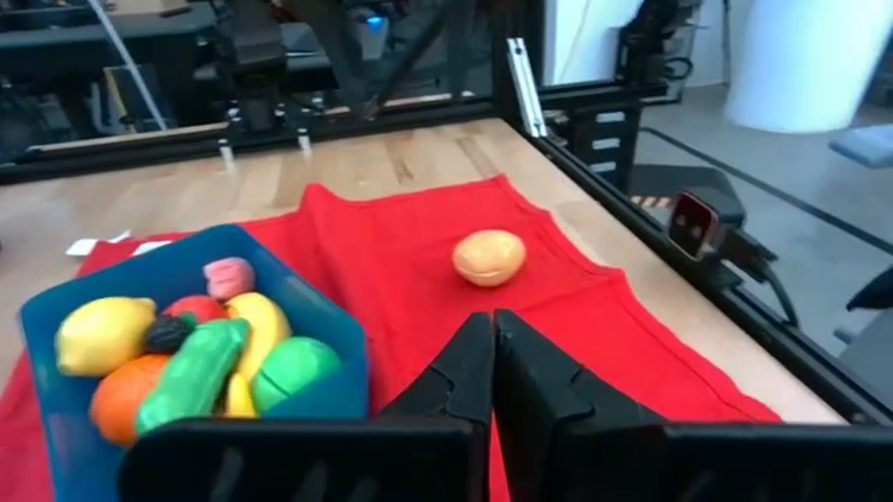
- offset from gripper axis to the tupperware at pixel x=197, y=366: 0.140 meters to the left / 0.076 meters down
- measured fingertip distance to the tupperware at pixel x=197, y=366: 0.187 meters
